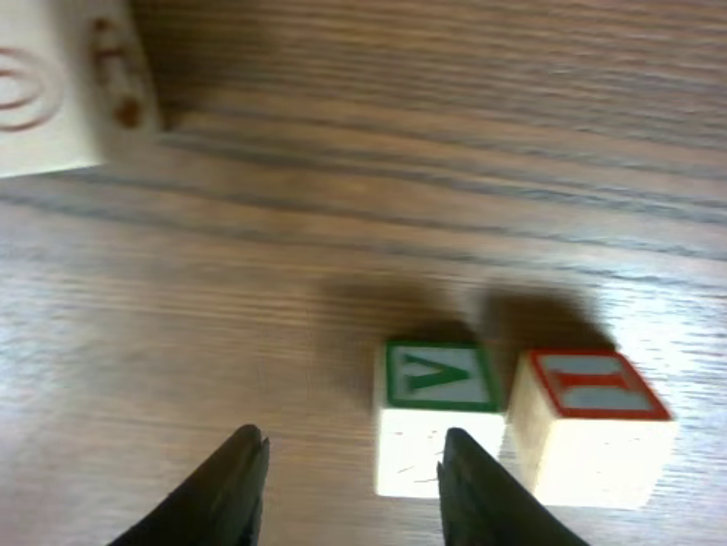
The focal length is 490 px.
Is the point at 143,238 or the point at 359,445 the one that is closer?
the point at 143,238

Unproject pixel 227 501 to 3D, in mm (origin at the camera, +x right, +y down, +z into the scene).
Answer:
(-20, 33, 70)

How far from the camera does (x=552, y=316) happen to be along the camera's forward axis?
0.14 metres

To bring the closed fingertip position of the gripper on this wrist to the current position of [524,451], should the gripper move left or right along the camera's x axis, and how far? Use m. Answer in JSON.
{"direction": "right", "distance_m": 0.048}

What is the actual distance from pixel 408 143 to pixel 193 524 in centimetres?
9.2

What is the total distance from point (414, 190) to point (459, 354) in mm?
48

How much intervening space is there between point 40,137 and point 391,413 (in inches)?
3.67

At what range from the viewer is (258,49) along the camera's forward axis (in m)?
0.11

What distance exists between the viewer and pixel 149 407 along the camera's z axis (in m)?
0.16

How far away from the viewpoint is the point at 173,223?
0.421 ft

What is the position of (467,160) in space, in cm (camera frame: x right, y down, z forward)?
(2.5, -2.7, 12.0)

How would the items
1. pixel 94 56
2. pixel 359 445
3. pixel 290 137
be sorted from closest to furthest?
pixel 94 56, pixel 290 137, pixel 359 445

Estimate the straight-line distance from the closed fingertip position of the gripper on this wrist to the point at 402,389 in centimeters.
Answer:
3.3

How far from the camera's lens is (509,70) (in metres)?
0.11

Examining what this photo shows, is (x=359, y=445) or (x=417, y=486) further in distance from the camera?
(x=359, y=445)

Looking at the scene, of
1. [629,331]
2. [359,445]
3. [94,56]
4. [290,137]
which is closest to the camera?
[94,56]

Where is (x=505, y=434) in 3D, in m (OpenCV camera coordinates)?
(0.045, 0.052, 0.159)

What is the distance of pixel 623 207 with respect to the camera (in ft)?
0.41

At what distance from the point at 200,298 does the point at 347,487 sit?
0.09 m

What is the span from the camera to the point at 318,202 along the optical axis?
0.12m

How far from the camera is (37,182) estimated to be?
124mm

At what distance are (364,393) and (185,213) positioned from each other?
75 mm

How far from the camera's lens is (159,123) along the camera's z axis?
116mm

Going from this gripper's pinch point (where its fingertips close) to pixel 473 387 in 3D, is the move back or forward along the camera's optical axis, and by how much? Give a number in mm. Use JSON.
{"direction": "forward", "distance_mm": 31}

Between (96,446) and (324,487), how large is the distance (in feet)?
0.26

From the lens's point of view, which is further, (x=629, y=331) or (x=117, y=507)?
(x=117, y=507)

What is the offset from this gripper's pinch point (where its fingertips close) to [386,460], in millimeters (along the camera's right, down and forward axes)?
(9, 13, 30)
